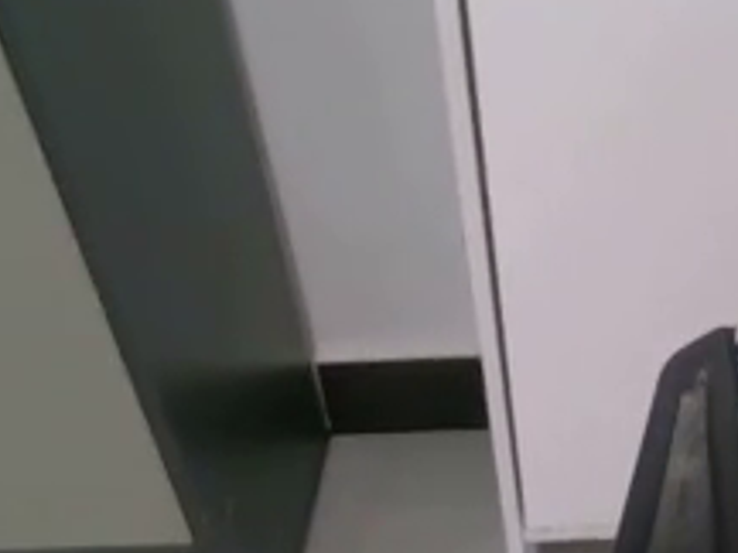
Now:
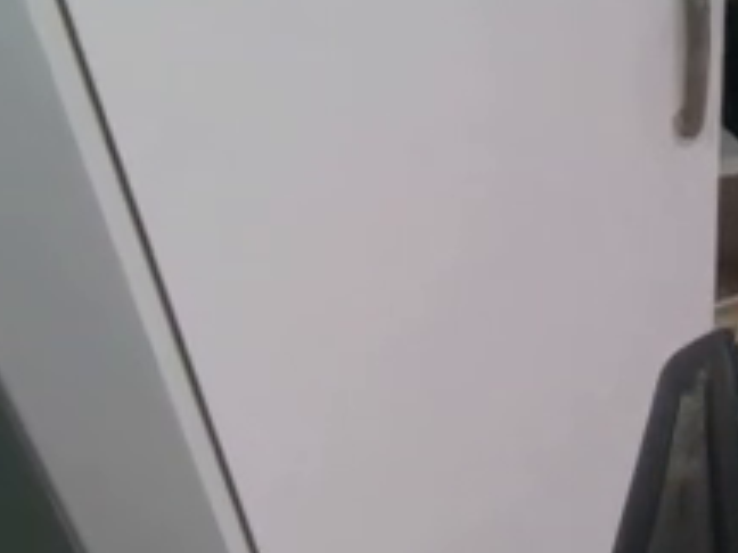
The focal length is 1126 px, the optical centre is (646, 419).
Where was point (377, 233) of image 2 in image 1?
out of view
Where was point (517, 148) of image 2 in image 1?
out of view
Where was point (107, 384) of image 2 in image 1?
[335, 44]
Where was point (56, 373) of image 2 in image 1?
[286, 22]
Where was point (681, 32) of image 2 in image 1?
out of view
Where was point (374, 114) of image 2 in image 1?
out of view
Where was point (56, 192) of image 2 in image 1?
out of view
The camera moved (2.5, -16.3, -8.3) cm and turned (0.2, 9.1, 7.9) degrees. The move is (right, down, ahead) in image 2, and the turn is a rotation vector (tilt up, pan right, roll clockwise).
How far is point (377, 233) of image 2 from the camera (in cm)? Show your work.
Match in image 1: out of view, so can't triangulate
Depth by eye ≈ 43.2 cm
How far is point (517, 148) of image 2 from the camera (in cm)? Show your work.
Match in image 1: out of view, so can't triangulate
Depth by eye ≈ 42.6 cm
